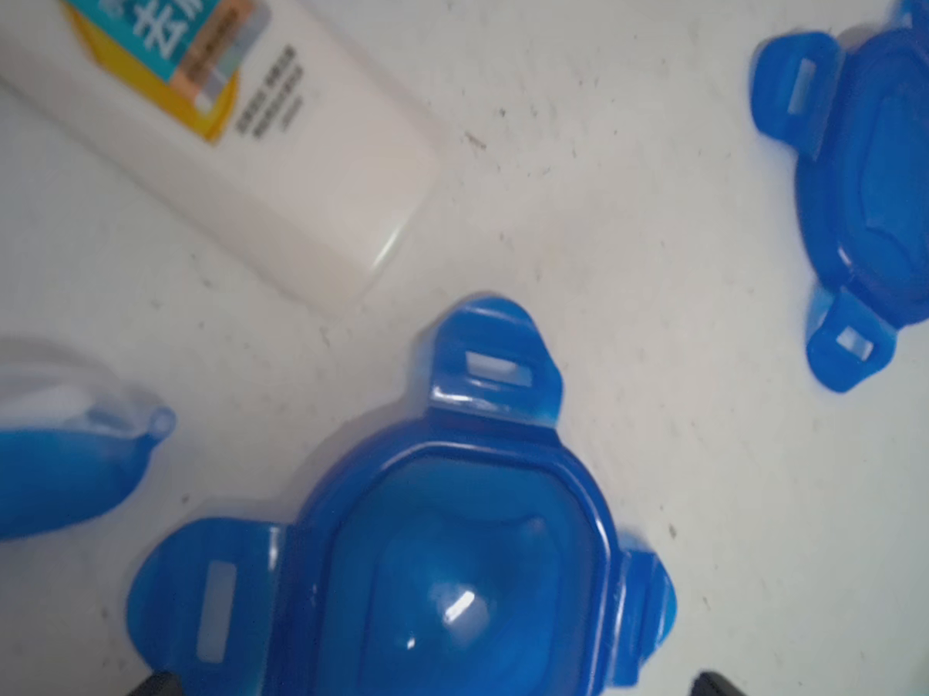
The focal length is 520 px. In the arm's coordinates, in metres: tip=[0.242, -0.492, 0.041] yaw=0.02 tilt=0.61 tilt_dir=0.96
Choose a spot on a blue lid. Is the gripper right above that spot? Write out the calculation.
Blue lid: at (431, 622)
Spot straight below the gripper: (380, 644)
Offset right in the picture ≈ 0.012 m
Offset up in the picture ≈ 0.003 m
Picture right, in the arm's axes = (cos(yaw), sin(yaw)) = (cos(0.02), sin(0.02)) = (1.000, 0.020)
Picture up, in the arm's axes = (-sin(yaw), cos(yaw)) = (-0.020, 1.000)
Move = offset right × picture right + offset up × picture up = 0.012 × (1.000, 0.020) + 0.003 × (-0.020, 1.000) = (0.012, 0.003) m
Target = tip + move = (0.242, -0.492) + (0.012, 0.003) = (0.254, -0.489) m
Distance to move = √(0.012² + 0.003²) = 0.012 m
Lined up (within 0.02 m)? 0.012 < 0.02, so yes
